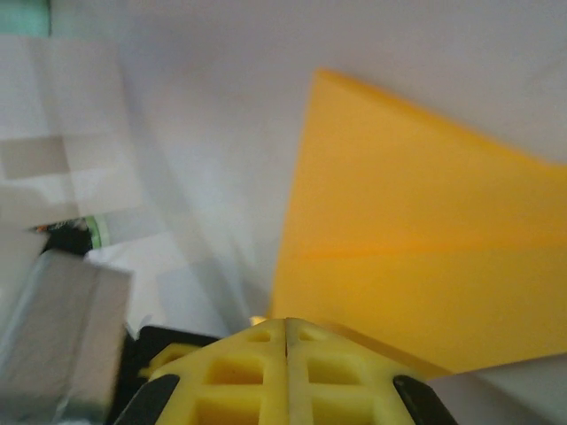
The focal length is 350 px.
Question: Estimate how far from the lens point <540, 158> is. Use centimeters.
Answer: about 6.2 centimeters

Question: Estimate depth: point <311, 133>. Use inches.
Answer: about 4.2 inches

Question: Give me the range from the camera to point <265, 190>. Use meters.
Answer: about 0.134 meters

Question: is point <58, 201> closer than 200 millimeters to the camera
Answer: no

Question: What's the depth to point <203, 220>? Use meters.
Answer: about 0.189 meters

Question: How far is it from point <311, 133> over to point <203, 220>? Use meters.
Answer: about 0.101 meters

